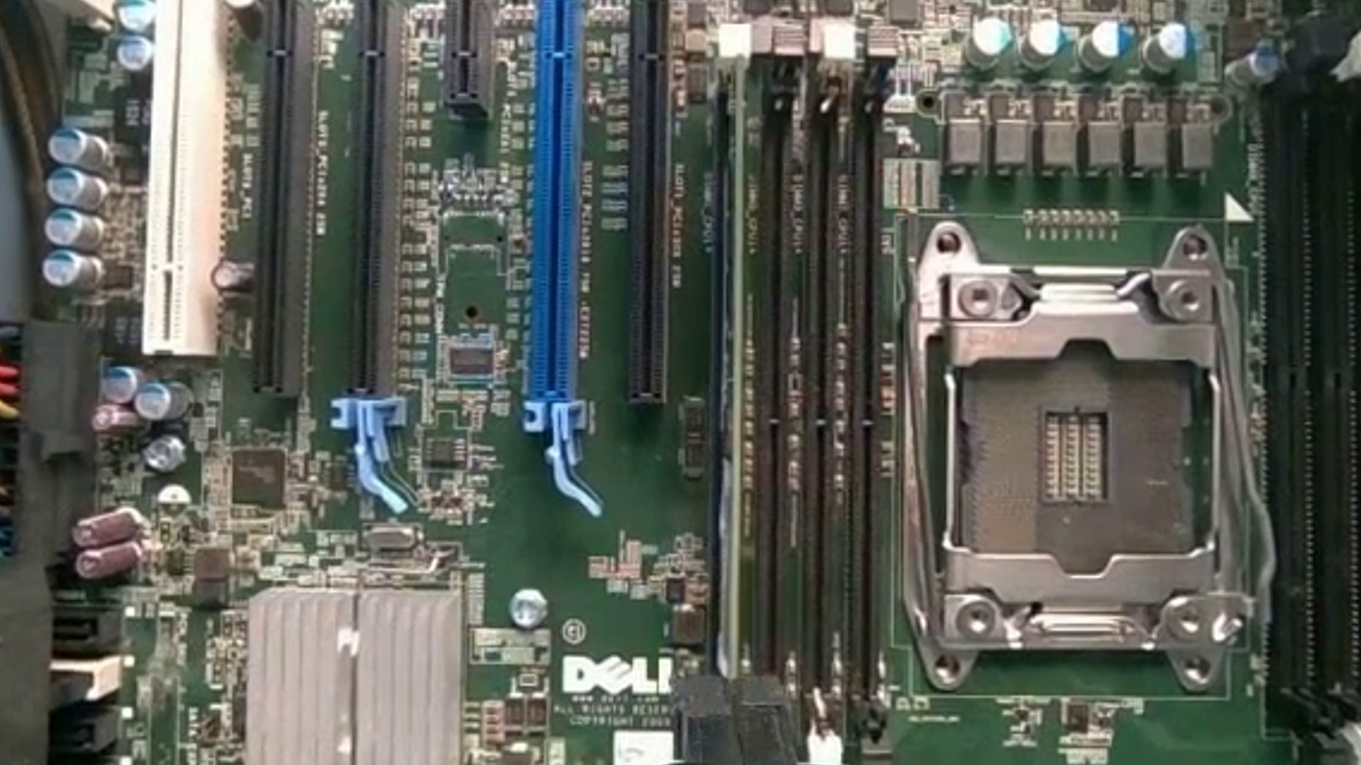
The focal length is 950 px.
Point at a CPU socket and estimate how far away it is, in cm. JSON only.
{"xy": [1074, 500], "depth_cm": 20.9}
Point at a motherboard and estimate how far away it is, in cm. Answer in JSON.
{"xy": [801, 241], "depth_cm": 21.3}
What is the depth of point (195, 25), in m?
0.203
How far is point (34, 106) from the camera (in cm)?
21.0
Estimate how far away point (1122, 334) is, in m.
0.206
